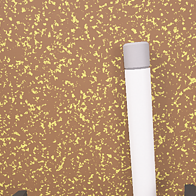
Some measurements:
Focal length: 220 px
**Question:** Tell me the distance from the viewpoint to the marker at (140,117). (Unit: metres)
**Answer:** Around 0.106 m

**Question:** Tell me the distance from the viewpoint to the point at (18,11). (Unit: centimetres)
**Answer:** Around 11.0 cm

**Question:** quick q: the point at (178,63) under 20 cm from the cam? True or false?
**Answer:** True

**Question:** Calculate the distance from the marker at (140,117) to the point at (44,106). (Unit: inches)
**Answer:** Around 2.0 in

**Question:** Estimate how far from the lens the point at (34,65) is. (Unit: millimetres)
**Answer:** Around 114 mm

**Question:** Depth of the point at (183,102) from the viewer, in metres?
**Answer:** Around 0.117 m

